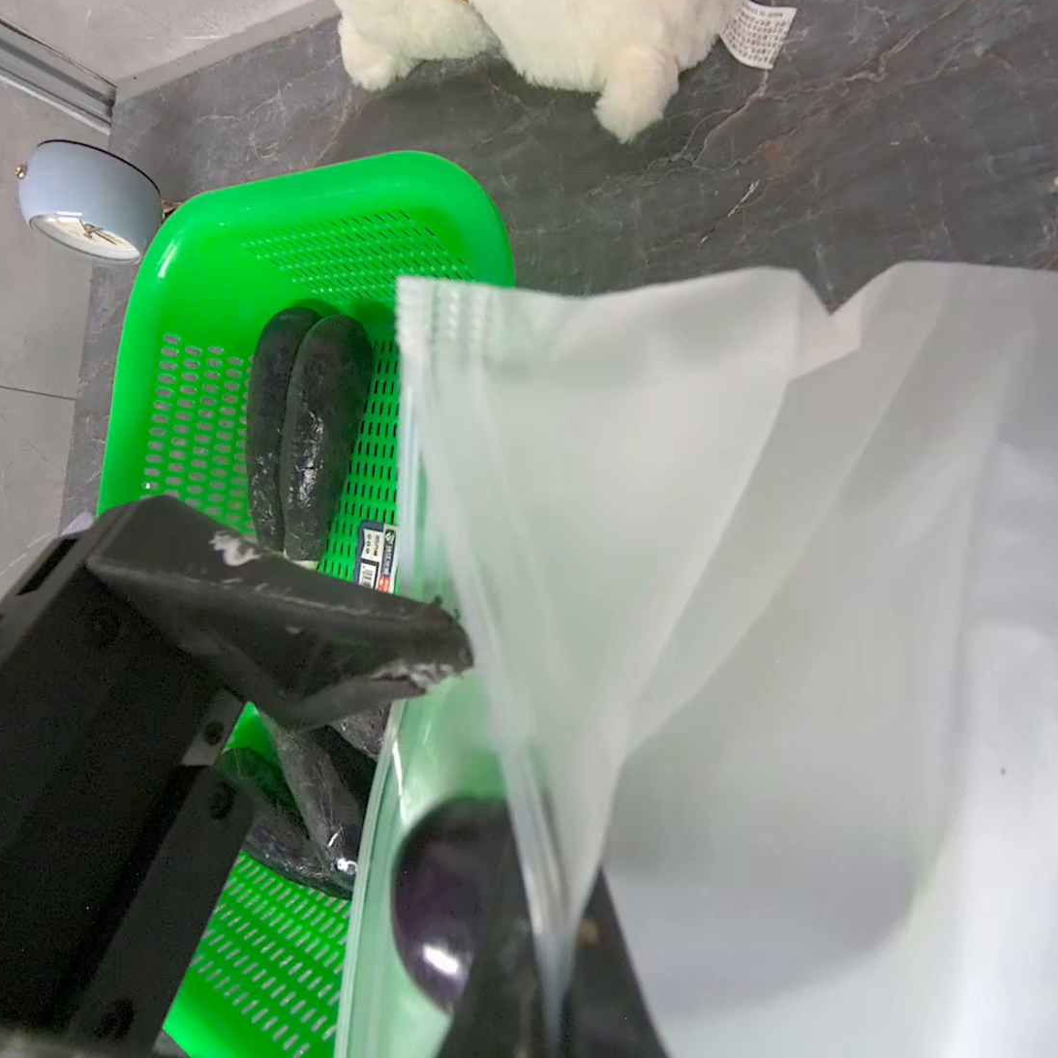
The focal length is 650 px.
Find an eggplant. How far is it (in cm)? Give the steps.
Position in the image: (334, 370)
Edges: (284, 430), (352, 448)
Span in pixels = √((352 − 284)² + (448 − 430)²) = 70 px
Real span ≈ 3.7 cm
Distance = focal length × real span / span in pixels = 650 × 3.7 / 70 = 34.4 cm
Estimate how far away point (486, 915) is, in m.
0.076
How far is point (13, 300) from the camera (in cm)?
62.7
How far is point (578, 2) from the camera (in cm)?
24.0
